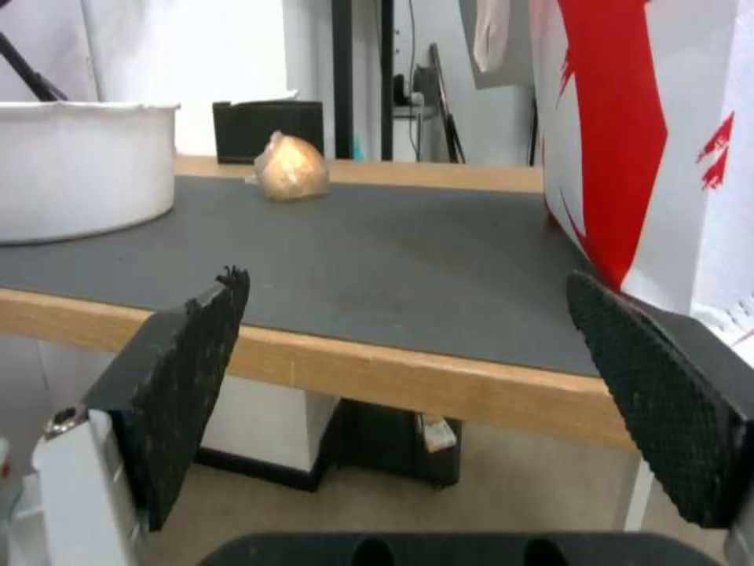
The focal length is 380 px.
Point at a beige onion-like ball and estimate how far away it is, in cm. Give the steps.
Location: (291, 170)
Endpoints: (254, 166), (326, 166)
Span in the image = 326 - 254 = 72 px
Real span: about 9.3 cm
Depth = focal length * real span / span in the image = 380 * 9.3 / 72 = 49.1 cm
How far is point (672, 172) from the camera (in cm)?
18.6
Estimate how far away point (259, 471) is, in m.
1.187
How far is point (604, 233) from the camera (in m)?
0.234
